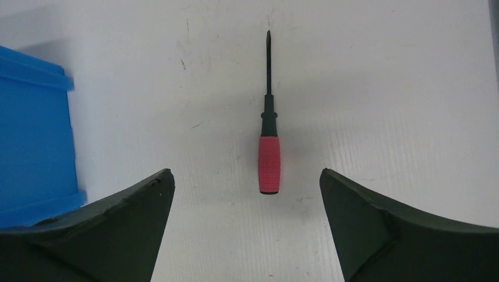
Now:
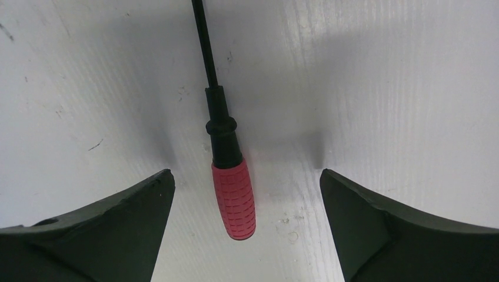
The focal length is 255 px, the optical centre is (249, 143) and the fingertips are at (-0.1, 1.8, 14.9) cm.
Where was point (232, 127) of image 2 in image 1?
[274, 116]
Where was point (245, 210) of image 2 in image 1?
[274, 167]
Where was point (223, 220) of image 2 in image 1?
[258, 173]
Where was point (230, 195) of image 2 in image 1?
[266, 154]
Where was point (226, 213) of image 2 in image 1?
[261, 167]
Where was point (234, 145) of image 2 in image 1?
[274, 125]
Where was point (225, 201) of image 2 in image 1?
[262, 157]
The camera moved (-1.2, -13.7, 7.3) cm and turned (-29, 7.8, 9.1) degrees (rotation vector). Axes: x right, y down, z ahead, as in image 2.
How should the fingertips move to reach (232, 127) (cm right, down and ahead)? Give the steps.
Match in image 1: (274, 116)
Lens distortion: small
With the camera's turn undone = (274, 116) rotated by (29, -7.8, -9.1) degrees = (223, -37)
Parallax in y = -37 − 127 = -164 px
Pixels from centre = -37 − 143 = -180 px
Depth = (focal length × move down − pixels from centre × move ahead) / parallax = (255 × (-13.7) − (-180) × 7.3) / (-164) = (-3493.5 − (-1314)) / (-164) = -2179.5 / (-164) = 13.3 cm
Right of the camera = (x − centre x) × depth / focal length = (232 − 249) × 13.3 / 255 = -0.9 cm
Down from the camera = (y − centre y) × depth / focal length = (127 − 143) × 13.3 / 255 = -0.8 cm
Offset = (right, down, depth) − fingertips = (-0.9, -0.8, 13.3) − (-0.1, 1.8, 14.9) = (-0.8, -2.6, -1.6) cm
Is that point where the fingertips would close? no
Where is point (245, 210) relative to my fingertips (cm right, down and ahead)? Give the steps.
Match in image 1: (274, 167)
Lens distortion: small
With the camera's turn undone = (274, 167) rotated by (29, -7.8, -9.1) degrees = (232, 30)
Parallax in y = 30 − 210 = -180 px
Pixels from centre = 30 − 143 = -113 px
Depth = (focal length × move down − pixels from centre × move ahead) / parallax = (255 × (-13.7) − (-113) × 7.3) / (-180) = (-3493.5 − (-824.9)) / (-180) = -2668.6 / (-180) = 14.8 cm
Right of the camera = (x − centre x) × depth / focal length = (245 − 249) × 14.8 / 255 = -0.2 cm
Down from the camera = (y − centre y) × depth / focal length = (210 − 143) × 14.8 / 255 = 3.9 cm
Offset = (right, down, depth) − fingertips = (-0.2, 3.9, 14.8) − (-0.1, 1.8, 14.9) = (-0.1, 2.1, -0.1) cm
Is that point where the fingertips would close? maybe
